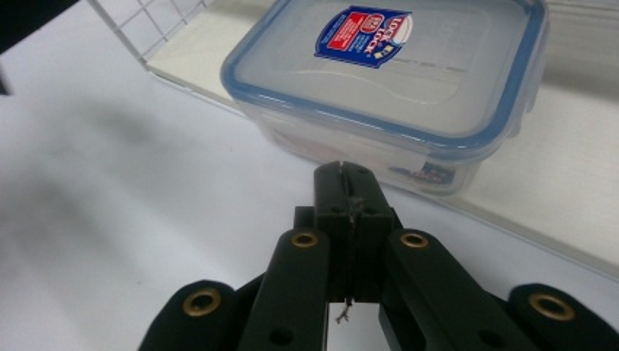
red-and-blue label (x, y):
(359, 35)
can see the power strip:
N
